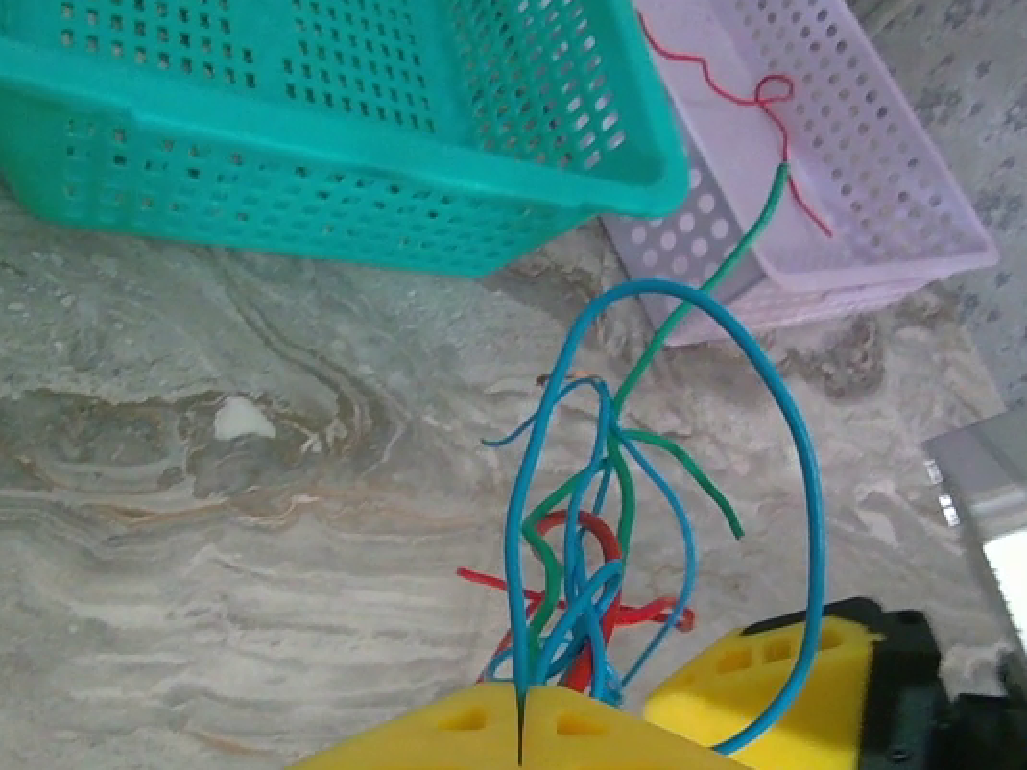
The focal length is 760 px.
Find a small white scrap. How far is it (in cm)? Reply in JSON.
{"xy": [237, 419], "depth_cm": 27.7}
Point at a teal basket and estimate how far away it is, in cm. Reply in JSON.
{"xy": [338, 164], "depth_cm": 21.4}
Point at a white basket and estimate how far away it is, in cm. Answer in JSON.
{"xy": [872, 173], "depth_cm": 52.9}
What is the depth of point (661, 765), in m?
0.07
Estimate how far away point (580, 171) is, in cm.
32.4
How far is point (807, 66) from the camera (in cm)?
55.1
